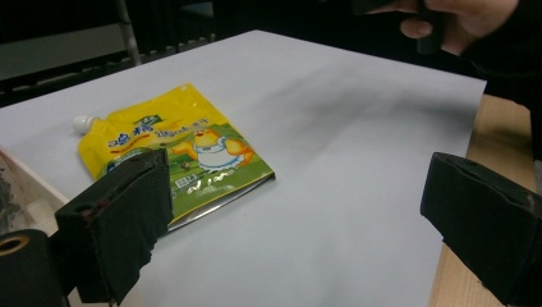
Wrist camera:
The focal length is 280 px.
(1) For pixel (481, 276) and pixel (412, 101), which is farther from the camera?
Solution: pixel (412, 101)
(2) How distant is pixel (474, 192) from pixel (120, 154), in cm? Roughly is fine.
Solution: 27 cm
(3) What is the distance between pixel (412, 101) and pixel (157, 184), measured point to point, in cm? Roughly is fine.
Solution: 41 cm
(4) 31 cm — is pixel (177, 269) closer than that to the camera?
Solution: yes
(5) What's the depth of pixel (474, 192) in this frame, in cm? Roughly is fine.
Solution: 7 cm
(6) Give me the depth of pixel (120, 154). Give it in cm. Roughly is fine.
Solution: 26 cm
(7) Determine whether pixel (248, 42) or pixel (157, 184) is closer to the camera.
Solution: pixel (157, 184)
